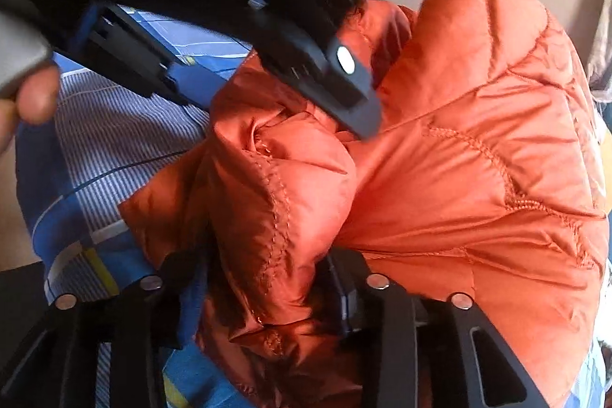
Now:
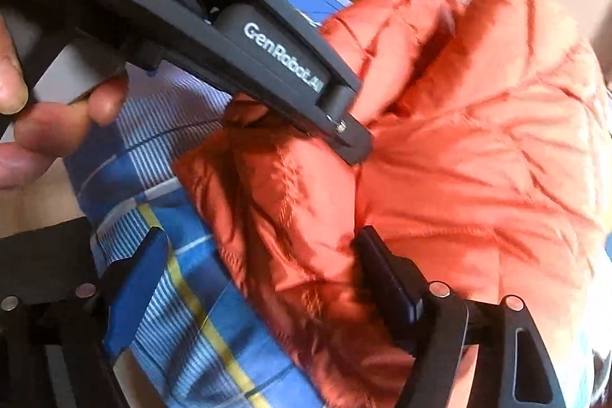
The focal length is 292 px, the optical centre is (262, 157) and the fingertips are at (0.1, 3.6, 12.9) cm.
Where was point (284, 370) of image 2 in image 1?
out of view
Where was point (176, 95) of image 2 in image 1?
[125, 127]
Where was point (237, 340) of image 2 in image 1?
[198, 395]
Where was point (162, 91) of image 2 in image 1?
[109, 122]
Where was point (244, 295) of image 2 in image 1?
[200, 347]
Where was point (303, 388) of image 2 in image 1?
out of view
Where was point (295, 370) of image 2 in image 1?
out of view
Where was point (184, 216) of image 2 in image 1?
[131, 262]
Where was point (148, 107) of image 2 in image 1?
[95, 141]
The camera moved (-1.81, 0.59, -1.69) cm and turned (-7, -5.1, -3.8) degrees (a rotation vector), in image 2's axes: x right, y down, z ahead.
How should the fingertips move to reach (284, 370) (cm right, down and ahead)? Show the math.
In image 1: out of view, so can't triangulate
Estimated depth ~ 12.6 cm
Right of the camera ~ 1.2 cm
Down from the camera ~ 11.4 cm
From the fingertips = (right, down, depth) - fingertips = (1.2, 11.4, 12.6) - (0.1, 3.6, 12.9) = (1.1, 7.8, -0.3) cm
If I closed now, would that point be between the fingertips? no
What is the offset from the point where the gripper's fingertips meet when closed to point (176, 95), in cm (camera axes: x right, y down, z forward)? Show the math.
In image 1: (125, 127)
Lens distortion: too large to triangulate
Estimated depth ~ 22.0 cm
Right of the camera ~ -6.8 cm
Down from the camera ~ -4.9 cm
From the fingertips = (right, down, depth) - fingertips = (-6.8, -4.9, 22.0) - (0.1, 3.6, 12.9) = (-6.9, -8.5, 9.1) cm
If I closed now, would that point be between the fingertips? no
